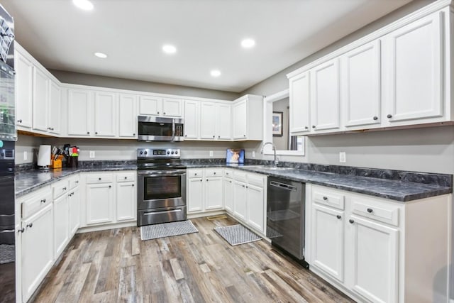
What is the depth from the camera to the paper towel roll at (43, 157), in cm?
304.9
